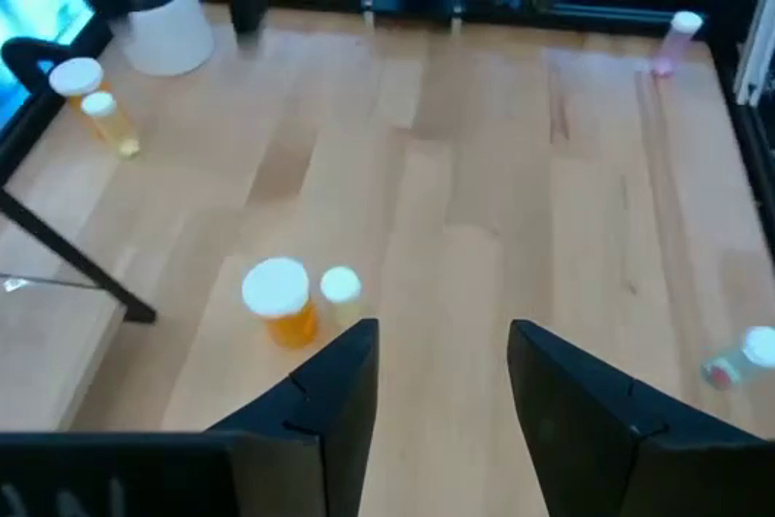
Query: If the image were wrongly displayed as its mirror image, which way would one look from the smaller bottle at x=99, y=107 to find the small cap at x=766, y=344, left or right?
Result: left
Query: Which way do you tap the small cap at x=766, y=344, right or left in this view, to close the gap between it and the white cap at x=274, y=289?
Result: left
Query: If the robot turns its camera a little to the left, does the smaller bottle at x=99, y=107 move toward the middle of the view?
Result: yes
